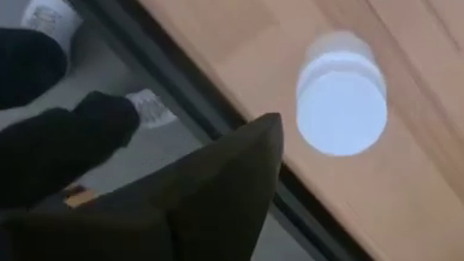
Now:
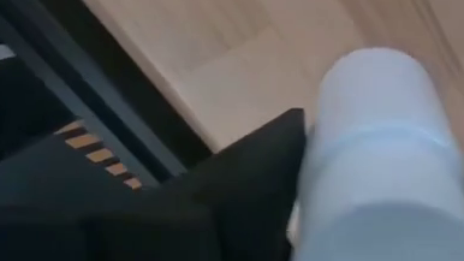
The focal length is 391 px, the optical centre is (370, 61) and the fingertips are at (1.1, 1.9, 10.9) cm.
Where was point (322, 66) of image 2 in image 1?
[306, 43]
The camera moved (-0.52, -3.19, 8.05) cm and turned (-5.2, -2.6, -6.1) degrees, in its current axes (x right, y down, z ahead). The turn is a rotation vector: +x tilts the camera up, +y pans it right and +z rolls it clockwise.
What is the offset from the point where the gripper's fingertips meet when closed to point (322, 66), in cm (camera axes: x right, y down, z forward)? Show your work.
Match in image 1: (306, 43)
Lens distortion: small
Corrected for the turn = (306, 43) rotated by (5.2, 2.6, 6.1) degrees = (328, 2)
Shift in y = 2 − 66 = -64 px
Pixels from centre = 2 − 61 = -59 px
Depth = (focal length × move down − pixels from centre × move ahead) / shift = (391 × (-3.19) − (-59) × 8.05) / (-64) = (-1247.29 − (-474.95)) / (-64) = -772.34 / (-64) = 12.1 cm
Right of the camera = (x − centre x) × depth / focal length = (322 − 370) × 12.1 / 391 = -1.5 cm
Down from the camera = (y − centre y) × depth / focal length = (66 − 61) × 12.1 / 391 = 0.2 cm
From the fingertips = (right, down, depth) − fingertips = (-1.5, 0.2, 12.1) − (1.1, 1.9, 10.9) = (-2.6, -1.7, 1.2) cm
If I closed now, would that point be between the fingertips? no
